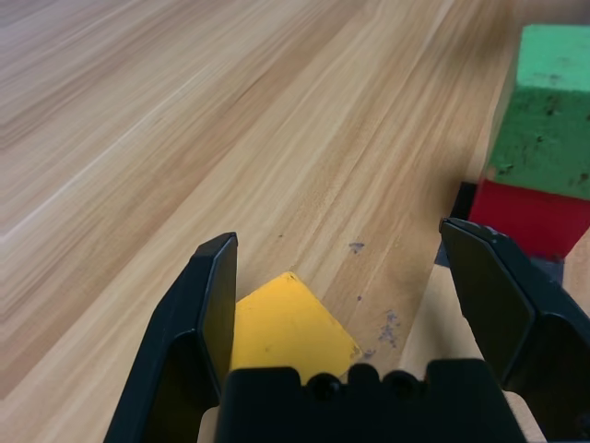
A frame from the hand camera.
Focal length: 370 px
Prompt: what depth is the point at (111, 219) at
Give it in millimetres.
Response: about 214 mm

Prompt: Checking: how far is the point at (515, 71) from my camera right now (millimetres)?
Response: about 120 mm

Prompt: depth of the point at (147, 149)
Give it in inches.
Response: about 9.9 in

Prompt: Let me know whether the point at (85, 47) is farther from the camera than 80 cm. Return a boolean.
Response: false

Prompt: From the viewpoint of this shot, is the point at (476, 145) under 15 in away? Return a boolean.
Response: true

